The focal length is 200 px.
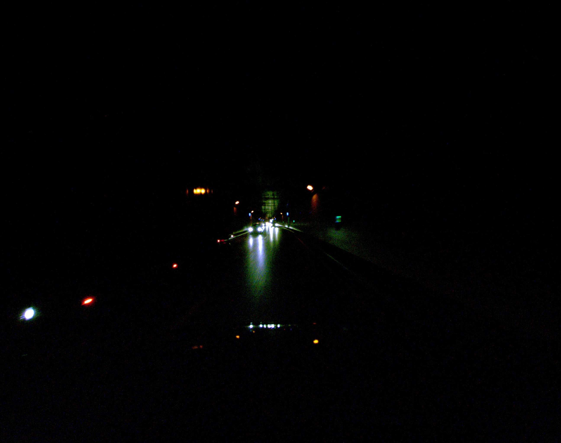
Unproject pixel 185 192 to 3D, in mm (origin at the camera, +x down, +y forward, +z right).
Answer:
(-704, 4477, -2193)

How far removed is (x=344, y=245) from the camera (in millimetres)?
8668

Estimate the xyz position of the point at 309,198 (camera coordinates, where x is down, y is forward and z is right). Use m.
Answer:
(-2.39, 18.91, 2.70)

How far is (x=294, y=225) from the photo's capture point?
35350 mm

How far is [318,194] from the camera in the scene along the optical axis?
48.1ft

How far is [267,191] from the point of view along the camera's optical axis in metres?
19.2

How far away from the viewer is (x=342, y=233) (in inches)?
356

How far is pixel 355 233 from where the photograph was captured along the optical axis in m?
7.30

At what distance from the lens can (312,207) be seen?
57.6 feet

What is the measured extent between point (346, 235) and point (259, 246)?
6.81m

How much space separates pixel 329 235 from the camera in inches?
456

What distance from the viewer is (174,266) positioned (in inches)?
159

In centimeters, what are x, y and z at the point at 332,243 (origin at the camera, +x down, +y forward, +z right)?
(105, 1072, 278)

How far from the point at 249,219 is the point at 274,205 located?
31.2 ft
